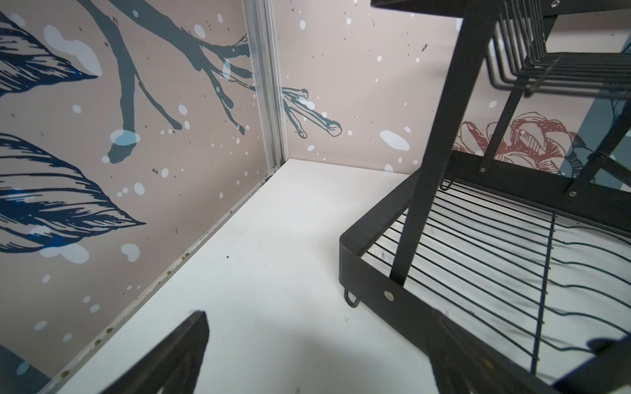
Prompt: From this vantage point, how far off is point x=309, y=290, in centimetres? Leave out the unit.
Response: 24.6

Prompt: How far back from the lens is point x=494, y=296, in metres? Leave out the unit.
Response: 0.221

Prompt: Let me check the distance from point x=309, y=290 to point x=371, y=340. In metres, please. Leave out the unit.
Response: 0.076

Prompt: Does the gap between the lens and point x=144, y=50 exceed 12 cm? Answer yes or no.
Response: yes

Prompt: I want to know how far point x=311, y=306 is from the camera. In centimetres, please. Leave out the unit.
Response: 23.1

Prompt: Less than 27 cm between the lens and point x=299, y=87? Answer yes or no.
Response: no

